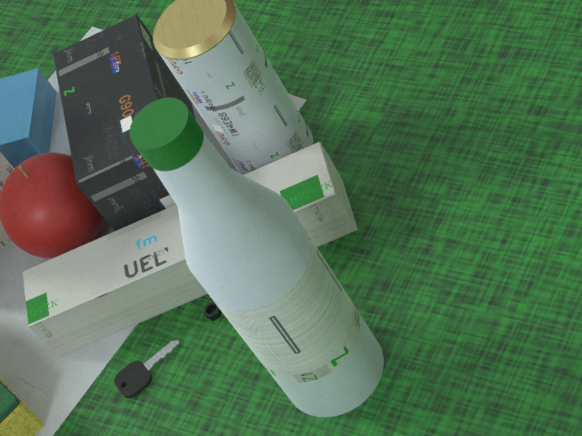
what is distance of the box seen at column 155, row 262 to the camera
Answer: 91.4 cm
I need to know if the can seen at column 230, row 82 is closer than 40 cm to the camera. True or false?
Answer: false
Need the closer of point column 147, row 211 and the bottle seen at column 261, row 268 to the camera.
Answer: the bottle seen at column 261, row 268
